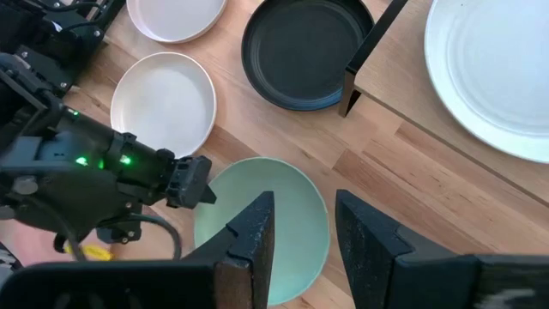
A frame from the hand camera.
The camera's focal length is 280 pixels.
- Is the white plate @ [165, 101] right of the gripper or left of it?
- Left
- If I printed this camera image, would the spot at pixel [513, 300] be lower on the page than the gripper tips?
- Yes
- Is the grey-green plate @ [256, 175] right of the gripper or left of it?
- Left
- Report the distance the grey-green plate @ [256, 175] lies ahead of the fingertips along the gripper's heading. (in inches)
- Roughly 11.2in
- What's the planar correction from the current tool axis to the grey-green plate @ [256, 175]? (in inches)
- Left by 1.8in and down by 4.7in
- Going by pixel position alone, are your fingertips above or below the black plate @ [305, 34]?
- Below
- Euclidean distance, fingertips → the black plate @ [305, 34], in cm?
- Roughly 37.9cm
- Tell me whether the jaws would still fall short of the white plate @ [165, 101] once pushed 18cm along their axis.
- Yes
